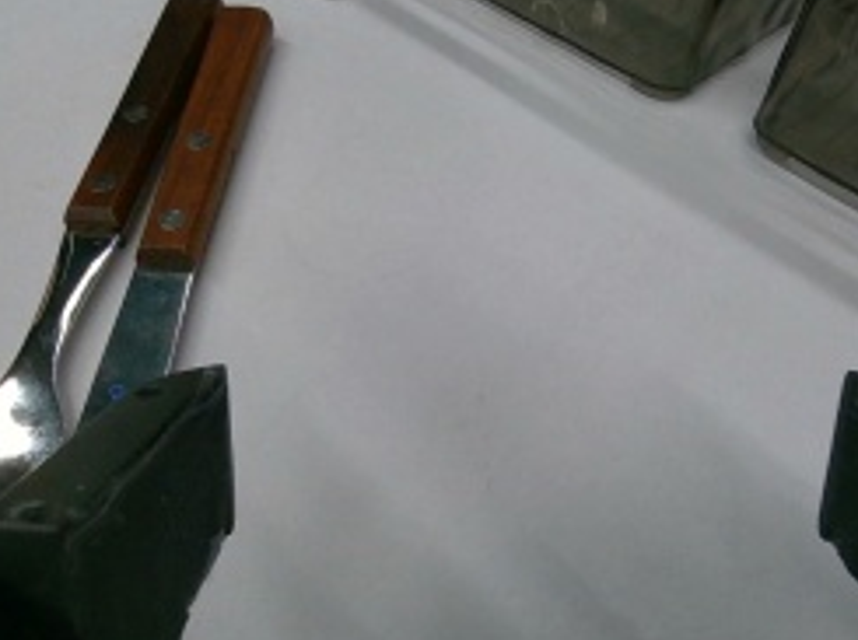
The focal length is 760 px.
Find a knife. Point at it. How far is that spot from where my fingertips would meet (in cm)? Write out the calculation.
Where the fingertips would meet: at (511, 393), depth ≈ 11.2 cm
Knife: at (222, 96), depth ≈ 19.5 cm
Forward = object depth - fingertip depth = 19.5 - 11.2 = 8.3 cm
Right of the fingertips ≈ -6.8 cm
Down from the fingertips ≈ -7.2 cm
Straight-line distance = √(forward² + right² + down²) = √(8.3² + (-6.8)² + (-7.2)²) = 12.9 cm
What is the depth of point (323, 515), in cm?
13.8
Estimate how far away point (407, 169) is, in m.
0.195
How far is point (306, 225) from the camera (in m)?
0.182
